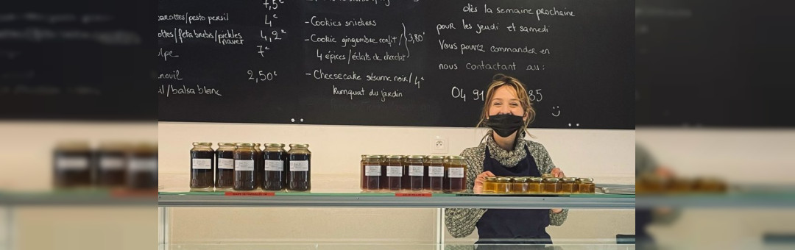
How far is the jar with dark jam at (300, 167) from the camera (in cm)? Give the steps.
Edge pixels: (299, 143), (299, 191)
True size: about 18.6 cm
Size in pixels = 191 - 143 = 48 px
Focal length: about 670 px
Distance = focal length * true size / size in pixels = 670 * 18.6 / 48 = 259.6 cm
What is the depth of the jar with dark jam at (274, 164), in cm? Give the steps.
Edge pixels: (274, 143), (274, 190)
True size: about 18.5 cm
Size in pixels = 190 - 143 = 47 px
Distance = focal length * true size / size in pixels = 670 * 18.5 / 47 = 263.7 cm
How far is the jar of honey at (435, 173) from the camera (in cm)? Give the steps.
Edge pixels: (434, 155), (435, 190)
True size: about 14.4 cm
Size in pixels = sqrt((435 - 434)^2 + (190 - 155)^2) = 35 px
Distance = focal length * true size / size in pixels = 670 * 14.4 / 35 = 275.7 cm
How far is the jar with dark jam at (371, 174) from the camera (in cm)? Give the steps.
Edge pixels: (372, 154), (371, 190)
True size: about 14.3 cm
Size in pixels = sqrt((372 - 371)^2 + (190 - 154)^2) = 36 px
Distance = focal length * true size / size in pixels = 670 * 14.3 / 36 = 266.1 cm
